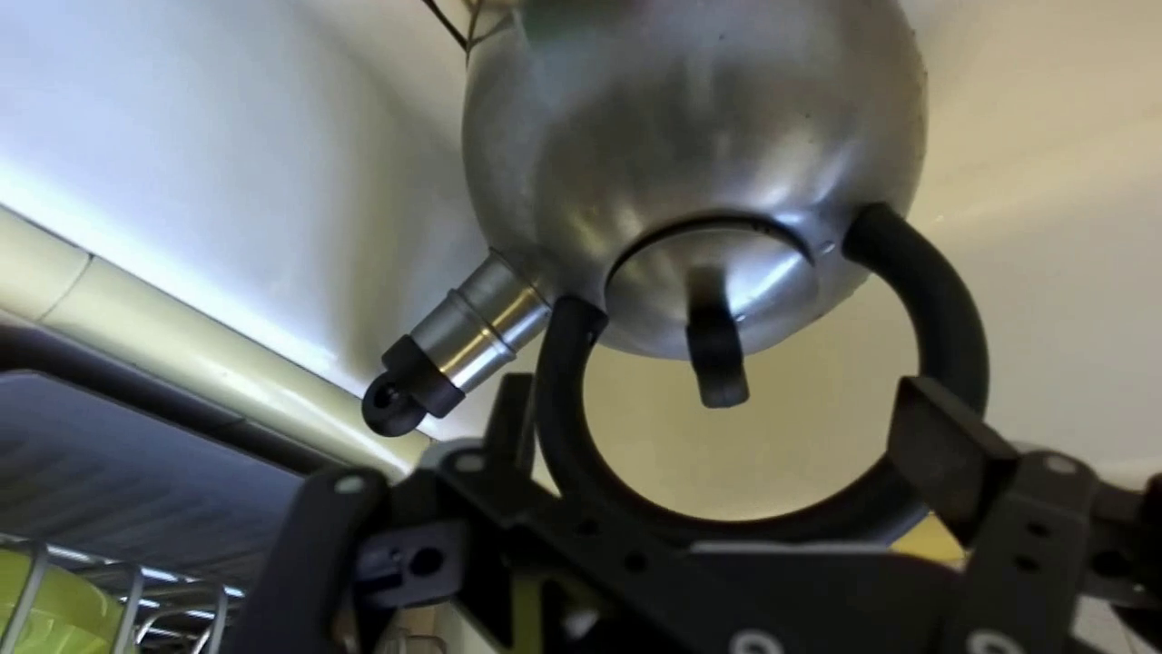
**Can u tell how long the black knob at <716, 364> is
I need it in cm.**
~3.4cm

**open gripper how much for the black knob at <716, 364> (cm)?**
~1.7cm

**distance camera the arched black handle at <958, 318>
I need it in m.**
~0.194m

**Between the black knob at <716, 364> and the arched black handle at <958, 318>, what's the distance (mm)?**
~71mm

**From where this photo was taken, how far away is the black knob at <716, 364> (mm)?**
~217mm

